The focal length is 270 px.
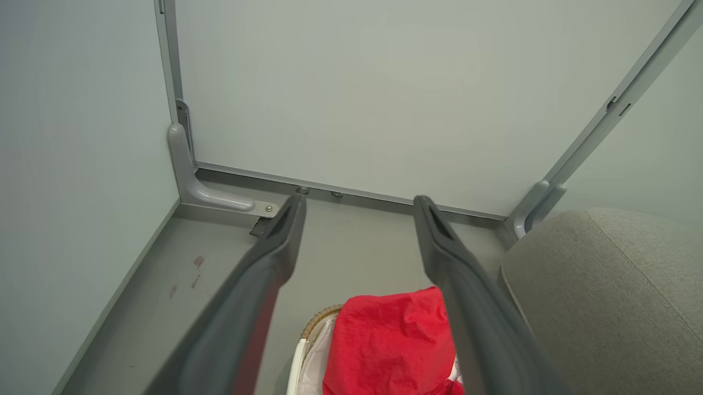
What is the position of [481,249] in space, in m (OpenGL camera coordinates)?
(0.401, -0.189, -0.823)

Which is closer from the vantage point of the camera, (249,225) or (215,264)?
(215,264)

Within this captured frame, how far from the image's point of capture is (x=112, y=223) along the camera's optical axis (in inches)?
14.29

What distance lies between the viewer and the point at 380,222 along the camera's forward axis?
2.621ft

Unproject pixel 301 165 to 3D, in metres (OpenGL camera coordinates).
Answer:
(-0.131, 0.059, -0.695)

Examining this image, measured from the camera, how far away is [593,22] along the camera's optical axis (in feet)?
1.672

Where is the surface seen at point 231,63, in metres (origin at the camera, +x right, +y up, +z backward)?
(-0.240, 0.249, -0.527)

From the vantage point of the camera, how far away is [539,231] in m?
0.547

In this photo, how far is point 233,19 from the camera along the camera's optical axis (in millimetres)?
478

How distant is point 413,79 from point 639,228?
0.495m

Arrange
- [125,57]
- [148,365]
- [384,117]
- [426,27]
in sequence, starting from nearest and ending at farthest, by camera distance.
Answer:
[125,57], [148,365], [426,27], [384,117]

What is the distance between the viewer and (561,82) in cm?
58.9

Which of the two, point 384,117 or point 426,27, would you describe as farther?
point 384,117

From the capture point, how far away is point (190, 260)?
0.558 metres

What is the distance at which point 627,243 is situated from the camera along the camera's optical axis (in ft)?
1.378

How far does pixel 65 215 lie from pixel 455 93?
0.677 metres

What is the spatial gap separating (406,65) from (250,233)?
0.491 meters

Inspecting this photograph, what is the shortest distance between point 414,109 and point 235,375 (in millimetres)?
624

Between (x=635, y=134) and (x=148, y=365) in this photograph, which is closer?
(x=148, y=365)

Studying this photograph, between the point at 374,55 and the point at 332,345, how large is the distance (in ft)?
1.710

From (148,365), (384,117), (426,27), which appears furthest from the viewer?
(384,117)

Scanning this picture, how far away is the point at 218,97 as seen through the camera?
1.862 feet

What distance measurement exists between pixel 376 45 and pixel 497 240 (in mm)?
718
